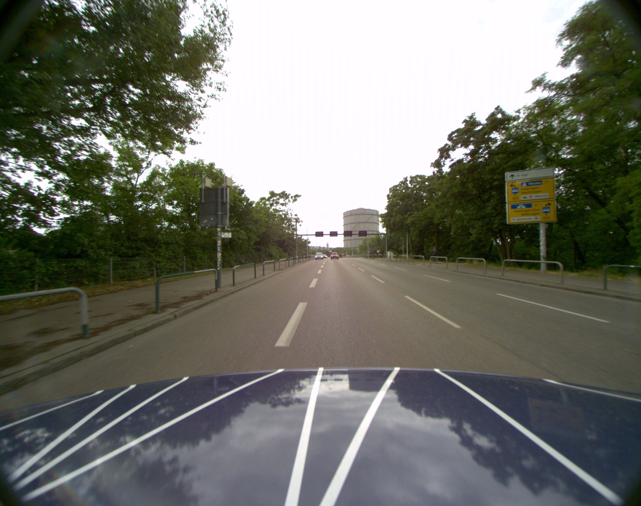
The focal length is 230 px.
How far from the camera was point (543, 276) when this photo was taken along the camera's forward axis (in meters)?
12.4

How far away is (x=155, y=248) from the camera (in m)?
12.8

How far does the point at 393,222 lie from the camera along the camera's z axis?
31.2 metres

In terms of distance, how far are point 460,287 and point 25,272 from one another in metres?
15.9

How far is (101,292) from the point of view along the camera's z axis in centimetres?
883

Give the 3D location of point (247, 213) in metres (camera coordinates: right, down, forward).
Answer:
(-6.94, -3.99, 21.13)

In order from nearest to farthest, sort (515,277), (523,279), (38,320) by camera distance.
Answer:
1. (38,320)
2. (523,279)
3. (515,277)

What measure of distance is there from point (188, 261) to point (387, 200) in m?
29.8

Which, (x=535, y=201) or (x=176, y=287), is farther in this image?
(x=535, y=201)

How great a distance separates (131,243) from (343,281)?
463 inches

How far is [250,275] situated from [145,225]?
667cm

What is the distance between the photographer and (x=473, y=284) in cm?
1079

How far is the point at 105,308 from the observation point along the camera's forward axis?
6686mm

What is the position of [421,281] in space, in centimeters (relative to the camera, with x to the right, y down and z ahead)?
(526, 136, 1188)

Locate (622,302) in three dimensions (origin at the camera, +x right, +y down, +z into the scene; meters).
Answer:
(9.02, 1.39, 6.76)

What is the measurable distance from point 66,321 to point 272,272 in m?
12.4

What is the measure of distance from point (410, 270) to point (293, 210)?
2660cm

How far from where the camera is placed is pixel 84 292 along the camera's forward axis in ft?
28.4

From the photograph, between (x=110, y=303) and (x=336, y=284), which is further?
(x=336, y=284)

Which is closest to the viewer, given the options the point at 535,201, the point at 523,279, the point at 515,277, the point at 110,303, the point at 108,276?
the point at 110,303

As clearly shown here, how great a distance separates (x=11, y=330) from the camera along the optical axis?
190 inches

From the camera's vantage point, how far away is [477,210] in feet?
56.8

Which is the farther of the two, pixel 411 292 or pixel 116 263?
pixel 116 263
